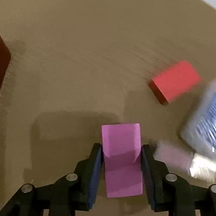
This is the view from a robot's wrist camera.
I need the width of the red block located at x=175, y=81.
3.5 centimeters

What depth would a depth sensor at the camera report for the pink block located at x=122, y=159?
11.5 centimeters

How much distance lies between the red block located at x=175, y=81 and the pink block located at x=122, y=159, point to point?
10.9 centimeters

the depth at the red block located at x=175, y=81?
16.9 centimeters

